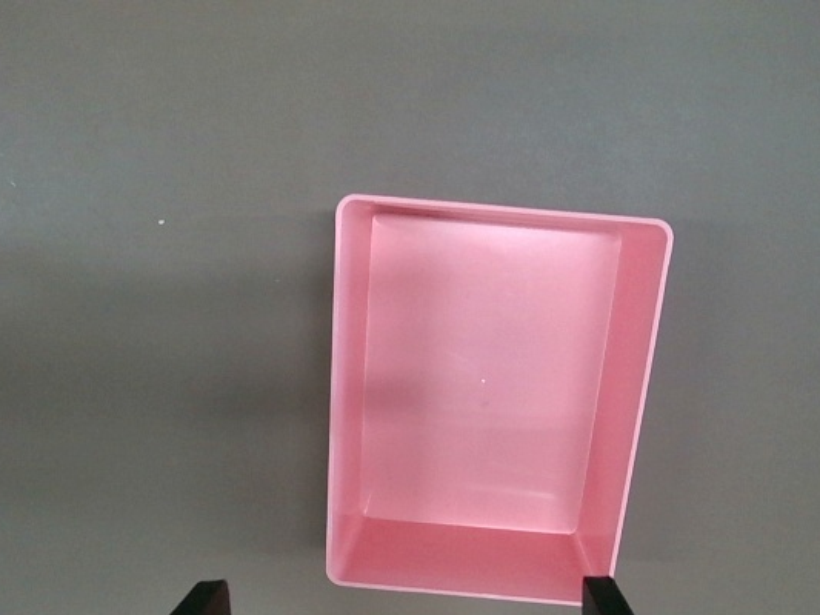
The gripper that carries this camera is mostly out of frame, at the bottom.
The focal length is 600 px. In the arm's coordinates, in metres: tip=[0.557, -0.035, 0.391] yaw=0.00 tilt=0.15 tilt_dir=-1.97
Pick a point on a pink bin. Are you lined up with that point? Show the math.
Pink bin: pixel (496, 329)
Spot straight below the gripper: (454, 329)
Error right in the image ≈ 0.038 m
Error up in the image ≈ 0.000 m
Image right, in the arm's axes = (cos(yaw), sin(yaw)) = (cos(0.00), sin(0.00)) = (1.000, 0.000)
Image up, in the arm's axes = (-sin(yaw), cos(yaw)) = (0.000, 1.000)
Move = error right · image right + error up · image up = 0.038 · (1.000, 0.000) + 0.000 · (0.000, 1.000) = (0.038, 0.000) m
Goal = tip + move = (0.557, -0.035) + (0.038, 0.000) = (0.595, -0.035) m
Distance to move = √(0.038² + 0.000²) = 0.038 m
Lined up (within 0.02 m)? 0.038 ≥ 0.02, so no
